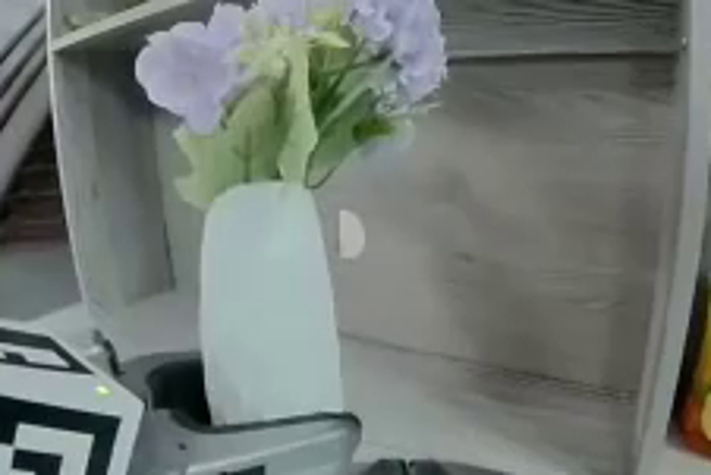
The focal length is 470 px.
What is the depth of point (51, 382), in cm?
13.5
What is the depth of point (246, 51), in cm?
18.2
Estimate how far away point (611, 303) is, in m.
0.37
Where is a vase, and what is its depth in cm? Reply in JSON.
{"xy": [265, 278], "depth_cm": 21.4}
